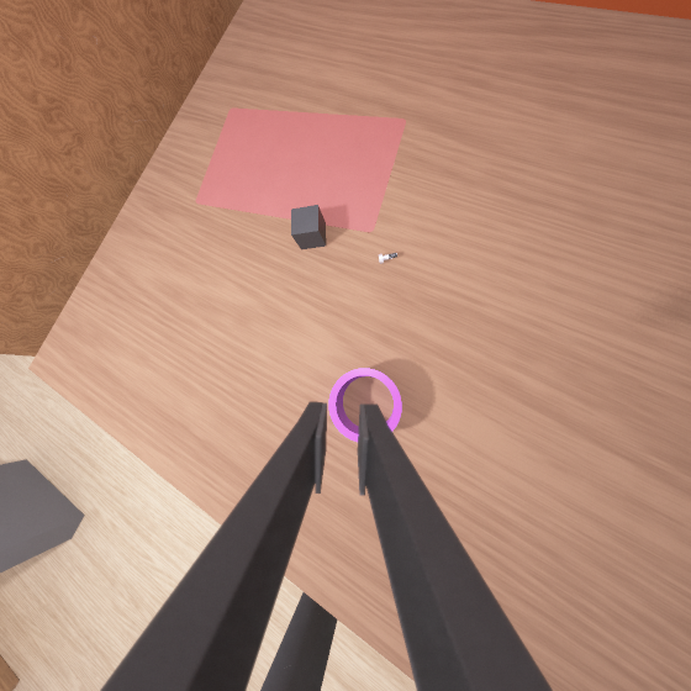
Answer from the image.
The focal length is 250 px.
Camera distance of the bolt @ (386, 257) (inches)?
15.4
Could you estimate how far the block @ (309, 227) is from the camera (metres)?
0.386
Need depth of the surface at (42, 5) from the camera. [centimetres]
39.7
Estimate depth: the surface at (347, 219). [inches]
16.7
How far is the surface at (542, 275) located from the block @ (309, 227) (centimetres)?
34.4
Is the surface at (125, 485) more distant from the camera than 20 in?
Yes
